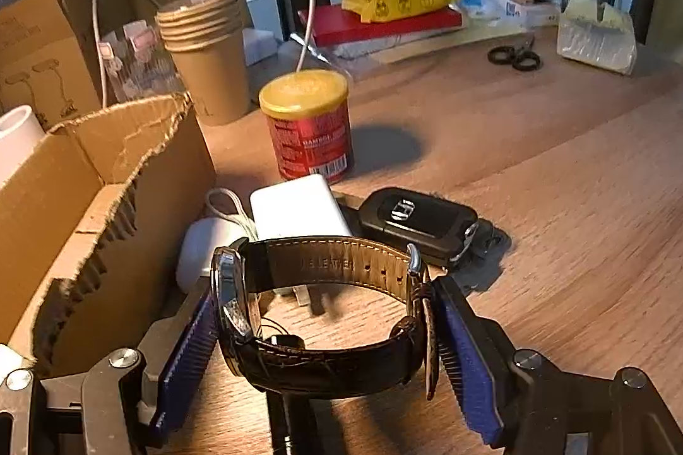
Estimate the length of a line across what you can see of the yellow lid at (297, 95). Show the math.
True size ≈ 5.6 cm
Opposite edges: (260, 103), (347, 85)
Size in pixels = √((347 − 260)² + (103 − 85)²) = 89 px
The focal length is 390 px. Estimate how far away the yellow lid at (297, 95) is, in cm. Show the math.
Distance = focal length × true size / size in pixels = 390 × 5.6 / 89 = 24.5 cm
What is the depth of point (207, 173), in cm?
25.3
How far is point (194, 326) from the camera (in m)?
0.086
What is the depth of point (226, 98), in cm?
33.2
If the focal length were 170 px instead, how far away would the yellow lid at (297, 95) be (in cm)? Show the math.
Distance = focal length × true size / size in pixels = 170 × 5.6 / 89 = 10.7 cm
